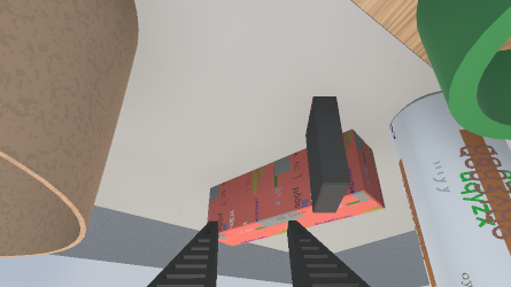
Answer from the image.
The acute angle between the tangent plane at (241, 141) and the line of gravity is 90°.
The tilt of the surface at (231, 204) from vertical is 0°.
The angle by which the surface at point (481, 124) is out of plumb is 90°.
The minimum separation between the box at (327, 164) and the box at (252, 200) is 0.6 centimetres.
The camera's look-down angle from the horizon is 35°.
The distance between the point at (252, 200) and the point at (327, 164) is 9.8 centimetres.
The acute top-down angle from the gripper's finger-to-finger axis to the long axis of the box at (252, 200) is 42°.
